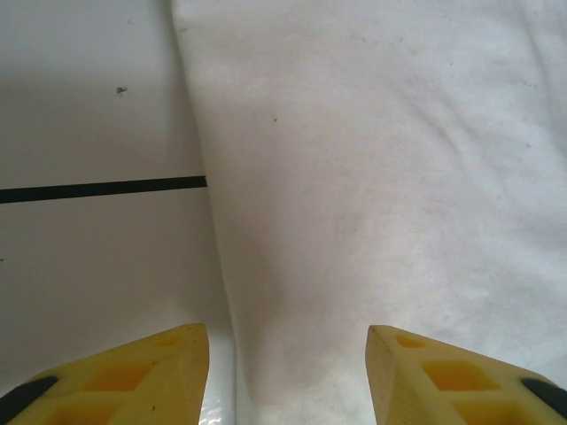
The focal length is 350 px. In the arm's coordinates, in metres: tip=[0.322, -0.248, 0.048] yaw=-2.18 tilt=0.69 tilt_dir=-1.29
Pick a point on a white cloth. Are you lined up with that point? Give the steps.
White cloth: at (384, 146)
Where the gripper would land if lowered vertically: (240, 314)
Gap right in the picture ≈ 0.066 m
Gap up in the picture ≈ 0.068 m
Picture right, in the arm's axes = (cos(yaw), sin(yaw)) = (cos(-2.18), sin(-2.18)) = (-0.572, -0.820)
Picture up, in the arm's axes = (-sin(yaw), cos(yaw)) = (0.820, -0.572)
Move = gap right × picture right + gap up × picture up = 0.066 × (-0.572, -0.820) + 0.068 × (0.820, -0.572) = (0.018, -0.093) m
Target = tip + move = (0.322, -0.248) + (0.018, -0.093) = (0.340, -0.341) m
Length of the move = √(0.018² + (-0.093)²) = 0.095 m
Lined up (within 0.02 m)? 0.095 ≥ 0.02, so no
